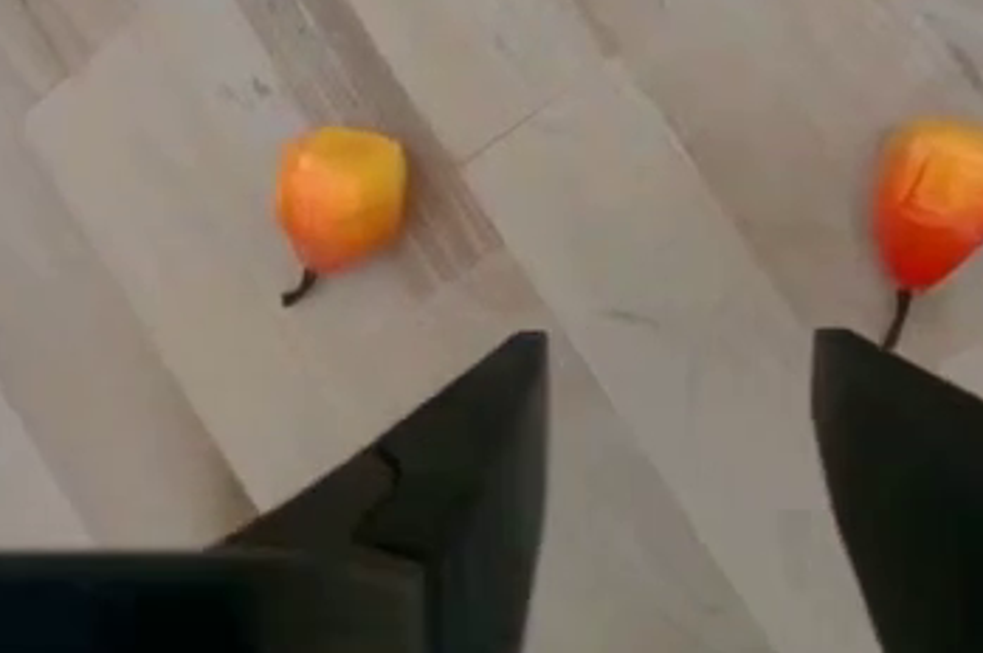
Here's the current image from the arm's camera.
Please estimate how far the small orange lantern-shaped fruit located at column 345, row 175 lies ahead of the gripper tips along its pointing axis. (Unit: centimeters) Leave out the unit.

9.1

does the tool need to go right to center on the small orange lantern-shaped fruit located at column 345, row 175
(Y/N)

N.

How far should the end effector advance along its axis to be level with the stem located at column 902, row 299? (Unit: centimeters) Leave out the unit.

8.7

Is the stem located at column 902, row 299 located on the left relative to the gripper in this image? (Y/N)

N.

